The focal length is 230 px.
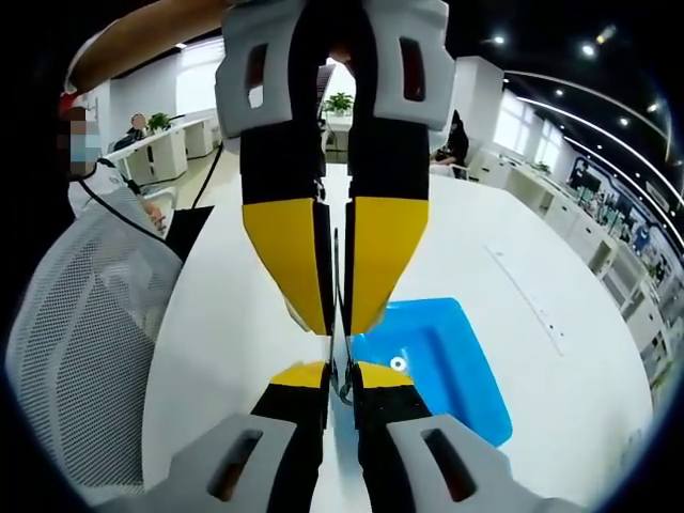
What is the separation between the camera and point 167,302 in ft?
0.78

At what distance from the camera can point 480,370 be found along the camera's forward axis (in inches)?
6.63

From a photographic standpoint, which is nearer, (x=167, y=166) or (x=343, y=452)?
(x=343, y=452)

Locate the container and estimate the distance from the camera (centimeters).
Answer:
[448, 375], 20.4 centimeters

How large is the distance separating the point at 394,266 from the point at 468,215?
1.915 ft

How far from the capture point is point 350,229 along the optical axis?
6.2 centimetres

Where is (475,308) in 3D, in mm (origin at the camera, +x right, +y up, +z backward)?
(194, -69, -289)

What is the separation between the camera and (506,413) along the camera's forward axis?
124 millimetres

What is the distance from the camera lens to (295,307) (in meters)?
0.07

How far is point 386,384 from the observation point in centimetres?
8.1

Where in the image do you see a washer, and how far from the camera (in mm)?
[399, 363], 216 mm

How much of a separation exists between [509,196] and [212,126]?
14.889 feet

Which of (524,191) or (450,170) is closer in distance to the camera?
(450,170)

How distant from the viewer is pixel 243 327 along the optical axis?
0.23 meters

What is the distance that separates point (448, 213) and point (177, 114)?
5109mm

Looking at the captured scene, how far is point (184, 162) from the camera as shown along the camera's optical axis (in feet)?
8.51

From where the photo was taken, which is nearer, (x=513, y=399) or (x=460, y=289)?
(x=513, y=399)

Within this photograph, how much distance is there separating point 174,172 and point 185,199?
1003 millimetres

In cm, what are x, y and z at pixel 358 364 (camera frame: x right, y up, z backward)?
(0.7, -4.8, -9.6)
